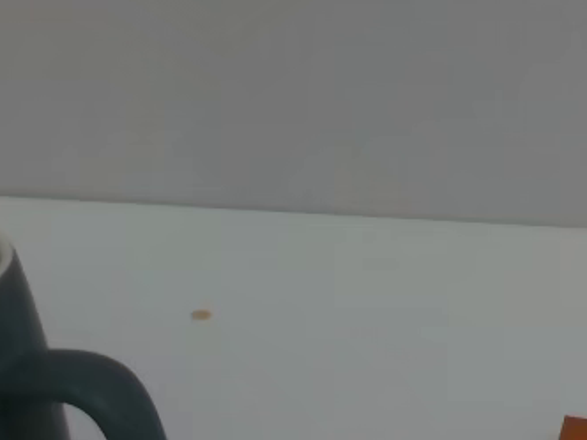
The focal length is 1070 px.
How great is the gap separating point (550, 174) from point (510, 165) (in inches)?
0.72

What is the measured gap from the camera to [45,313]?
43.0cm

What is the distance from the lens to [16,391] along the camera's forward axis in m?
0.228

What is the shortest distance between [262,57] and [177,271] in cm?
10.5

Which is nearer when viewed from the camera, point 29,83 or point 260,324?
point 260,324

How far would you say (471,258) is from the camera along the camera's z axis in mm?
455

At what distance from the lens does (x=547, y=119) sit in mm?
460

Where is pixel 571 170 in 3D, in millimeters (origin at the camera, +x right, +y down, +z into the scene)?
(123, -22, 466)

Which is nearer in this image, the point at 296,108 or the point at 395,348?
the point at 395,348

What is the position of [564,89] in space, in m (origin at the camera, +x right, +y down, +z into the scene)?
(0.116, -0.056, 0.452)

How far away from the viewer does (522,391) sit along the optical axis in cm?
35.2

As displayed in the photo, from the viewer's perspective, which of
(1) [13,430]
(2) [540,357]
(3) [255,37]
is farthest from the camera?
(3) [255,37]

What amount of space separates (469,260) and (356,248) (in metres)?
0.051

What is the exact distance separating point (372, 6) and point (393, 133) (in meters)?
0.059

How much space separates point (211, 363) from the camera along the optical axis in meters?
0.384

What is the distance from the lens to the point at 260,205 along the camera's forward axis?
0.519 metres

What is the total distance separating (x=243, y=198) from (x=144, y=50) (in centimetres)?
8.5

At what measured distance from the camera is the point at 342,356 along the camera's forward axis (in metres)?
0.382

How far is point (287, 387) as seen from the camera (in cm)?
36.3

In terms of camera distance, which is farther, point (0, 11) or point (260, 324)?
point (0, 11)

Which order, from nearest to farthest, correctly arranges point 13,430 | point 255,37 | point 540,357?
point 13,430 → point 540,357 → point 255,37

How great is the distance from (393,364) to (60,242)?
7.61 inches

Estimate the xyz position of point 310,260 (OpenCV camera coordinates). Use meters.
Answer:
(0.007, 0.018, 0.463)
